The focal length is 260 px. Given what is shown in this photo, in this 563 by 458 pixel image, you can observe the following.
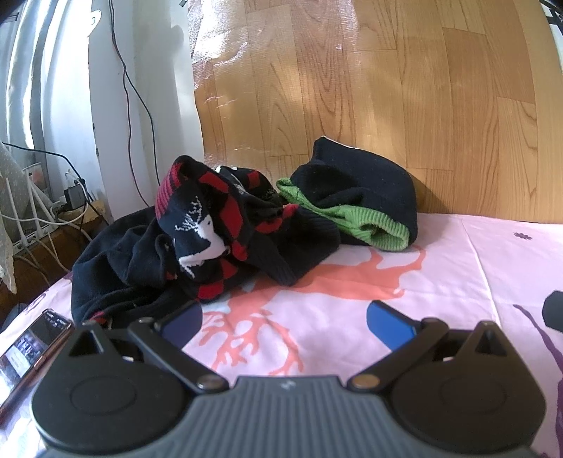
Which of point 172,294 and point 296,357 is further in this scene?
point 172,294

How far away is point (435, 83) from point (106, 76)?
0.754 metres

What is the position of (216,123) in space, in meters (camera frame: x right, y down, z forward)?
(-0.142, -0.236, 0.497)

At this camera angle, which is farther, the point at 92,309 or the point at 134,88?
the point at 134,88

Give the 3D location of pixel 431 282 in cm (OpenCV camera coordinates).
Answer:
(14.3, 4.4, 22.6)

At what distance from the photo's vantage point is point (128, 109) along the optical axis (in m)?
0.564

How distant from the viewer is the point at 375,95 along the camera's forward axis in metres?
0.369

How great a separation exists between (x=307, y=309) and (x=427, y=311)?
0.334ft

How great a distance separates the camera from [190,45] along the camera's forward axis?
0.483m

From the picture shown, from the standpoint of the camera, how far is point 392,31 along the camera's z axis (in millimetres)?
304

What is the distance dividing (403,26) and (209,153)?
0.460 metres

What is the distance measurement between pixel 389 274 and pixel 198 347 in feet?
0.622

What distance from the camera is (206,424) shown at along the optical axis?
0.044 meters

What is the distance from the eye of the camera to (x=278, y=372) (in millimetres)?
154

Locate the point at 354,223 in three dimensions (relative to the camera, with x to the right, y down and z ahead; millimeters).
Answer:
(80, -16, 296)

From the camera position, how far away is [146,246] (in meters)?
0.226

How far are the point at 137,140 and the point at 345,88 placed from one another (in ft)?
1.793

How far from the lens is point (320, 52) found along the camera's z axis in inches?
14.37

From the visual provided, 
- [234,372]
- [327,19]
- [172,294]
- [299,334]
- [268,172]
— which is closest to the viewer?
[234,372]

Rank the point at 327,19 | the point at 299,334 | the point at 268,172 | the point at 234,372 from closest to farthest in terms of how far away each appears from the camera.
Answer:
the point at 234,372 < the point at 299,334 < the point at 327,19 < the point at 268,172

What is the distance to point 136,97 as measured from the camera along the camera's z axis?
22.85 inches

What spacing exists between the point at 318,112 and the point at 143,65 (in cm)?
56.5

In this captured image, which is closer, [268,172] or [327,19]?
[327,19]
